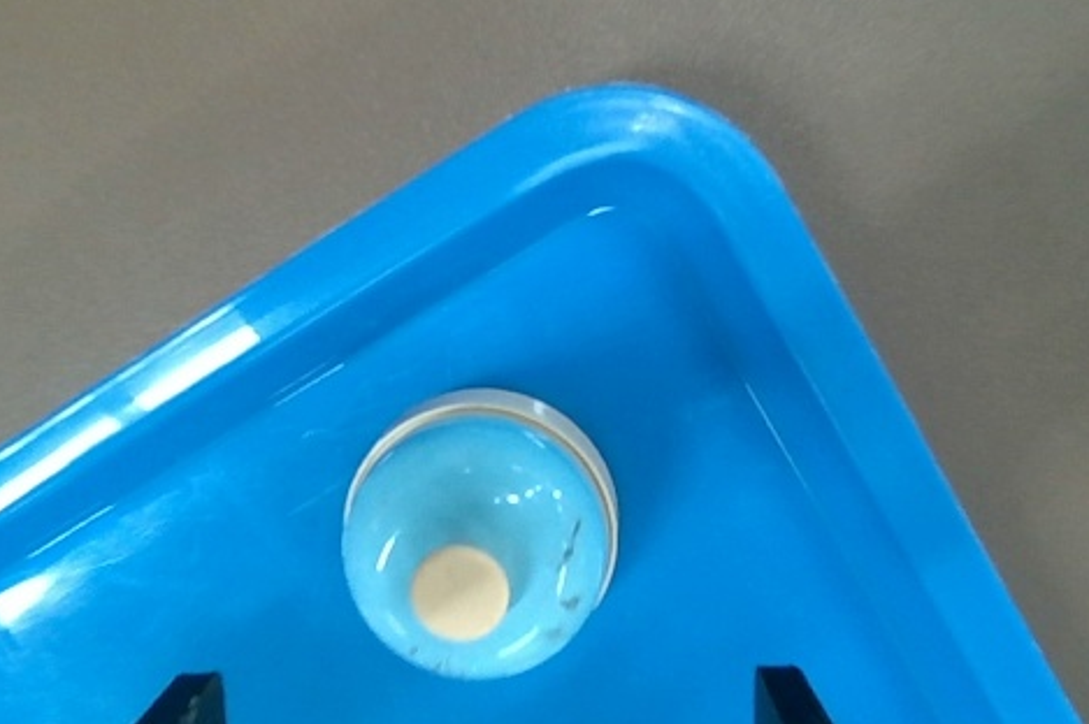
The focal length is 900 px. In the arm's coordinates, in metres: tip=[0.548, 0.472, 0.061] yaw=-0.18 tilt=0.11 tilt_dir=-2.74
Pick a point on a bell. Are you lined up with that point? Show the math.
Bell: pixel (481, 534)
Spot straight below the gripper: (505, 629)
Gap right in the picture ≈ -0.005 m
Gap up in the picture ≈ 0.020 m
Picture right, in the arm's axes = (cos(yaw), sin(yaw)) = (cos(-0.18), sin(-0.18)) = (0.984, -0.179)
Picture up, in the arm's axes = (-sin(yaw), cos(yaw)) = (0.179, 0.984)
Move = gap right · picture right + gap up · picture up = -0.005 · (0.984, -0.179) + 0.020 · (0.179, 0.984) = (-0.001, 0.021) m
Target = tip + move = (0.548, 0.472) + (-0.001, 0.021) = (0.547, 0.493) m
Length of the move = √((-0.001)² + 0.021²) = 0.021 m
Lined up (within 0.02 m)? 0.021 ≥ 0.02, so no
